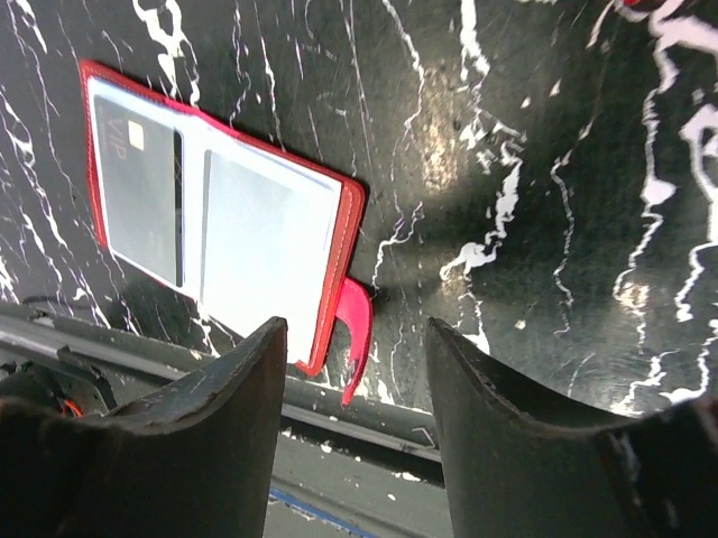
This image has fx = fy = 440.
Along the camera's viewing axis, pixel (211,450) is 7.3 cm out.
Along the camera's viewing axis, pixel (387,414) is 22.1 cm out.
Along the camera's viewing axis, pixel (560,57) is 11.7 cm out.
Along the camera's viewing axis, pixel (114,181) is 21.9 cm out.
